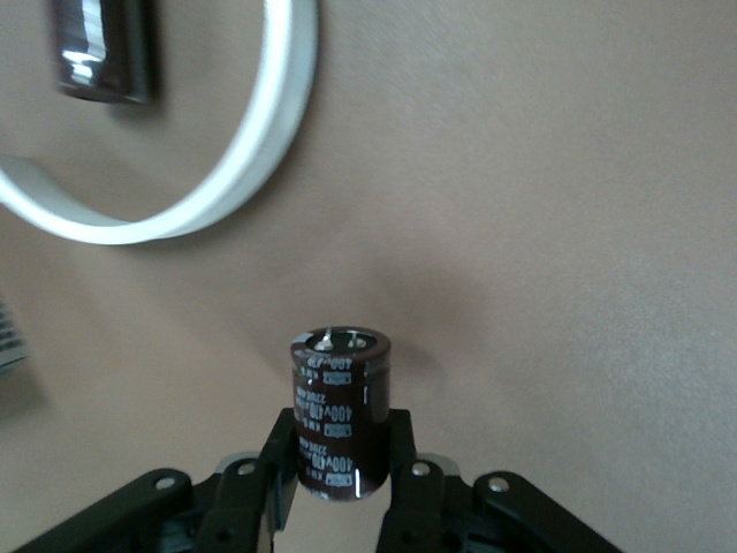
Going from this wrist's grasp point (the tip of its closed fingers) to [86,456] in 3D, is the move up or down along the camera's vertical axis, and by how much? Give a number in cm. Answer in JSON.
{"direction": "down", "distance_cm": 2.9}

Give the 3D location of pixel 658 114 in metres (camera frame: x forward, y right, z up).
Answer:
(0.140, 0.091, 0.053)

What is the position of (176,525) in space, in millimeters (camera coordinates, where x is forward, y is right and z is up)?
(105, -46, -58)

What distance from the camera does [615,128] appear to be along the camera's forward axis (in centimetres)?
14.3

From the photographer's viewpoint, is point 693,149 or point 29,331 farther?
point 29,331

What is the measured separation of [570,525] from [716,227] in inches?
4.29

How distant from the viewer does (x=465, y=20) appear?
0.15 metres

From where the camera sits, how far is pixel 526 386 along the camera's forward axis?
0.17 m

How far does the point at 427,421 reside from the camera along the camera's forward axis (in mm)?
179

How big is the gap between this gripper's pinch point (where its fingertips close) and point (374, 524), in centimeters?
5.6

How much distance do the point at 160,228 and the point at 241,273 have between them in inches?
1.41

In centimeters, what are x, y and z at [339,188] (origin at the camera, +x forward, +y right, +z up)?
(16.9, -1.2, 3.5)

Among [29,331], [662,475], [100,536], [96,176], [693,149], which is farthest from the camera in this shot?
[29,331]

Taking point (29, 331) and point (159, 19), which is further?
point (29, 331)

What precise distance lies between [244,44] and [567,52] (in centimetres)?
11.4

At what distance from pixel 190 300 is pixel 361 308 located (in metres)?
0.08

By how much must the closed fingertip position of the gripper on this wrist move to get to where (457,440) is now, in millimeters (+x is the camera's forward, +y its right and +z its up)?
(14, 45, -1)

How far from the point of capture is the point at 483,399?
17.2cm

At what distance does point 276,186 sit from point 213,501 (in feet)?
0.37

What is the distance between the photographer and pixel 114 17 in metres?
0.16

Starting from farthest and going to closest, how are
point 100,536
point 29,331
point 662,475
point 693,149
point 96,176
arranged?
1. point 29,331
2. point 96,176
3. point 662,475
4. point 693,149
5. point 100,536

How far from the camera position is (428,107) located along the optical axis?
6.12 inches

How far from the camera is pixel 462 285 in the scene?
0.542ft

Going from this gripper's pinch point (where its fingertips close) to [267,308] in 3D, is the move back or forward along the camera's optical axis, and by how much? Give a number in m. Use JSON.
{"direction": "forward", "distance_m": 0.022}

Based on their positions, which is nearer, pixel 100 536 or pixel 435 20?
pixel 100 536

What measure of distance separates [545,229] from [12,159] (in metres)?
0.23

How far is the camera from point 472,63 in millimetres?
150
